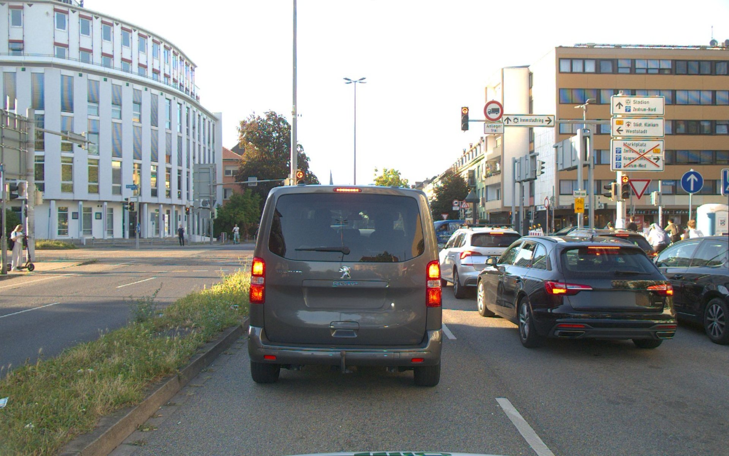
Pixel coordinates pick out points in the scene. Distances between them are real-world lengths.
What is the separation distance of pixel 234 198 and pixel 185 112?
12.7 metres

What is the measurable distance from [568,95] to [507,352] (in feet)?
186

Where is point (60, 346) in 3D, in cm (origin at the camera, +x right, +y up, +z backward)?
(-398, -149, -786)

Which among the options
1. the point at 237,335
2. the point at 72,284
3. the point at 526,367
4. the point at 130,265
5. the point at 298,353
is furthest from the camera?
the point at 130,265

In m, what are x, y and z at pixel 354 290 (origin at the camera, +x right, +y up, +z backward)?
(-0.15, -0.57, -5.49)

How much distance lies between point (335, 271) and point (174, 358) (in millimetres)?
1949

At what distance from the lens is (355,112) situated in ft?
185

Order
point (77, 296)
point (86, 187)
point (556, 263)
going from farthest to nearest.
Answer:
point (86, 187), point (77, 296), point (556, 263)

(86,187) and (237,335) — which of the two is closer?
(237,335)

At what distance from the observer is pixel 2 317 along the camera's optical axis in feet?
35.1

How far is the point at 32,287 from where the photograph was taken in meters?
16.5

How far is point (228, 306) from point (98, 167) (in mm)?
55242

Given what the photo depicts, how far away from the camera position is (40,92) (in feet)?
185

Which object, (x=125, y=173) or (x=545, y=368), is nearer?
(x=545, y=368)

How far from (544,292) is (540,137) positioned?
59.0 m

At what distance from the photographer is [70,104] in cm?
5733

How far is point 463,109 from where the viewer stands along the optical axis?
22.1 m

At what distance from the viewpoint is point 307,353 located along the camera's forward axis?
17.7 feet

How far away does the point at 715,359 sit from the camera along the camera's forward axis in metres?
7.37

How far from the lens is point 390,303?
5486 millimetres

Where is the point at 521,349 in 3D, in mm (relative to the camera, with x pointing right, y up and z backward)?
(1915, -1510, -7790)

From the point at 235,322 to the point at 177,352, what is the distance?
2280 mm

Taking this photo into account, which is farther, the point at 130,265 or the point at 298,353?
the point at 130,265
